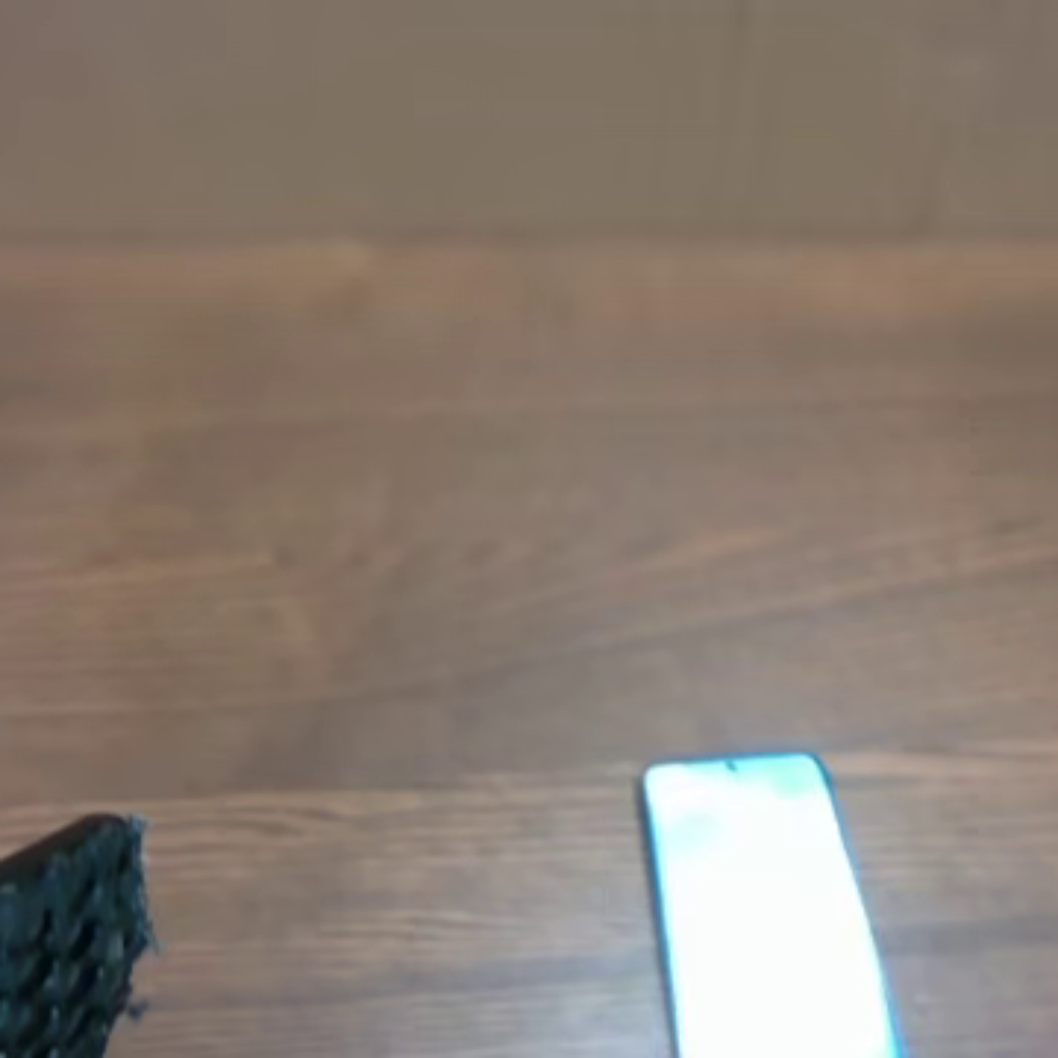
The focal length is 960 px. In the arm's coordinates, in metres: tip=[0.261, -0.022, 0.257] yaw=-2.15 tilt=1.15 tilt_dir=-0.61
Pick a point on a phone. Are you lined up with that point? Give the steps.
Phone: at (774, 971)
Going straight down, the gripper lands: below the image
Error right in the image: about 0.082 m
Error up in the image: about 0.061 m
Image right, in the arm's axes = (cos(yaw), sin(yaw)) = (cos(-2.15), sin(-2.15)) = (-0.547, -0.837)
Image up, in the arm's axes = (-sin(yaw), cos(yaw)) = (0.837, -0.547)
Move = error right * image right + error up * image up = 0.082 * (-0.547, -0.837) + 0.061 * (0.837, -0.547) = (0.006, -0.102) m
Goal = tip + move = (0.261, -0.022) + (0.006, -0.102) = (0.267, -0.124) m
Distance to move = sqrt(0.006^2 + (-0.102)^2) = 0.102 m
Lined up (within 0.02 m)? 0.102 >= 0.02, so no
